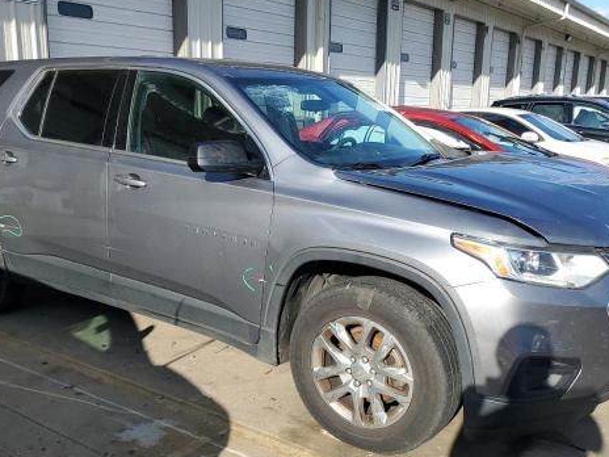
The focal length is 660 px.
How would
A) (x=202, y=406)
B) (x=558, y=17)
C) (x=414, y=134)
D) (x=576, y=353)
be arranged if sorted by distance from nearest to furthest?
1. (x=576, y=353)
2. (x=202, y=406)
3. (x=414, y=134)
4. (x=558, y=17)

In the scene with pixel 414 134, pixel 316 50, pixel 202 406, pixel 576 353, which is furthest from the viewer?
pixel 316 50

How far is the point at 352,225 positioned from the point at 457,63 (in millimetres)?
19193

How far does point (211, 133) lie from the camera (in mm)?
3523

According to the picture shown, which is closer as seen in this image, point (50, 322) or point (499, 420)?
point (499, 420)

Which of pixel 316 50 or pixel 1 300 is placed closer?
pixel 1 300

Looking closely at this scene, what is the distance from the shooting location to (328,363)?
316 centimetres

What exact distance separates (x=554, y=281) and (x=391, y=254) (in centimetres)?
66

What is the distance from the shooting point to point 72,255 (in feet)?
13.2

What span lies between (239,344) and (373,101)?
1.95m

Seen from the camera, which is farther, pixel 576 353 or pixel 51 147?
pixel 51 147

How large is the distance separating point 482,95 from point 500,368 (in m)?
21.1

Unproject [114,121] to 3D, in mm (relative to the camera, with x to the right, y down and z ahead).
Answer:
(-1123, -632, 3894)

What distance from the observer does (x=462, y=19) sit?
20.6 m

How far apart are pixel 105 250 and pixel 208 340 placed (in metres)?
1.04

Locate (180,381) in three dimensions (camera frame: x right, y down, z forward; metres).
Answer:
(-0.73, 0.90, 3.83)

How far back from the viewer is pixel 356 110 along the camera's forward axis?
4.08 metres

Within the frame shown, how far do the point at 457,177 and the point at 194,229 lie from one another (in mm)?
1350

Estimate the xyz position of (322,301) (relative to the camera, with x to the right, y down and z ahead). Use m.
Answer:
(0.08, 0.34, 3.08)

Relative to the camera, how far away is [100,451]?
3.04 metres

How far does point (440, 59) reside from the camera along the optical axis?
63.3 ft

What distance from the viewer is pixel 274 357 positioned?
331cm

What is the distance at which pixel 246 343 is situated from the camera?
338 cm
